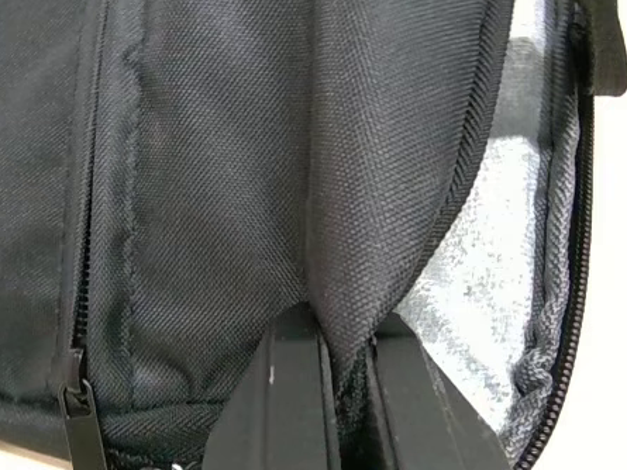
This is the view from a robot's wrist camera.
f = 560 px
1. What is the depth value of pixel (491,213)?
It's 10.9 centimeters away.
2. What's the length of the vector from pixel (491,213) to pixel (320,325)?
Straight line: 4.8 centimeters.
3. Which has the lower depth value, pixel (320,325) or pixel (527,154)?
Pixel (320,325), by the look of it.
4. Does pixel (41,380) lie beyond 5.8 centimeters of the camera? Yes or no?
yes
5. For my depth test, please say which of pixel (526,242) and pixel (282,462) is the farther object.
It would be pixel (526,242).
